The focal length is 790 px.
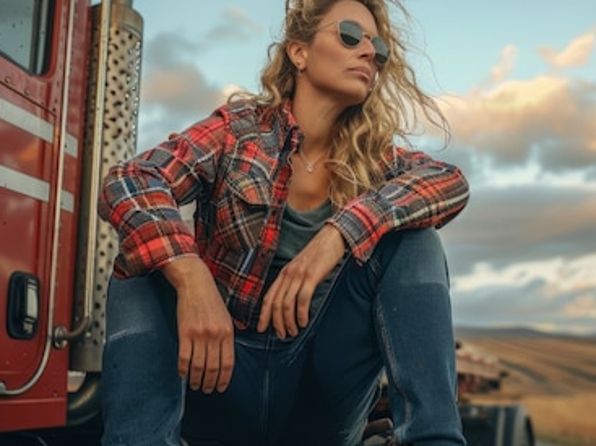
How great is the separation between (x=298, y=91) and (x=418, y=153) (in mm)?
418

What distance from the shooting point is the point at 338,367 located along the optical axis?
183 centimetres

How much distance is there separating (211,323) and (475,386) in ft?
15.2

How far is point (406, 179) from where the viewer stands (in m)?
1.92

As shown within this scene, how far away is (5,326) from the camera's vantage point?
232 cm

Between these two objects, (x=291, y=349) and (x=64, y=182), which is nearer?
(x=291, y=349)

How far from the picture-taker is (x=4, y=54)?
2.42m

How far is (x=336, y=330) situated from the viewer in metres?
1.82

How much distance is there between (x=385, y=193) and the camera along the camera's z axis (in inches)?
72.7

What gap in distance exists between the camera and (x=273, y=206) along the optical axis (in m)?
1.98

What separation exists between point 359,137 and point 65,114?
1.02 metres

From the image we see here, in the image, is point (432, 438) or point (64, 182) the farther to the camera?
point (64, 182)

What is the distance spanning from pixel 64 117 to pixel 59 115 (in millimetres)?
24

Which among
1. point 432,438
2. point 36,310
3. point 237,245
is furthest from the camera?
point 36,310

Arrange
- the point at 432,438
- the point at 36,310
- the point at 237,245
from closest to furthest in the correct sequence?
the point at 432,438 < the point at 237,245 < the point at 36,310

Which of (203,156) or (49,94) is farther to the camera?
(49,94)

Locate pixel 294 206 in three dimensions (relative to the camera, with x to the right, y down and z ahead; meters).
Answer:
(-0.01, -0.04, 2.12)

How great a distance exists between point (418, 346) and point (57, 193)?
53.9 inches

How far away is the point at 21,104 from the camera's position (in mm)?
2470

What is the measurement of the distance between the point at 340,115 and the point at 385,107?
139 millimetres

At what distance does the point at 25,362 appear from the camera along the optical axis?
240 centimetres

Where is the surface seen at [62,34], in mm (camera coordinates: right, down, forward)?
(-778, -624, 2674)

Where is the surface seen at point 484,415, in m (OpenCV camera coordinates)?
(0.96, 0.99, 4.03)
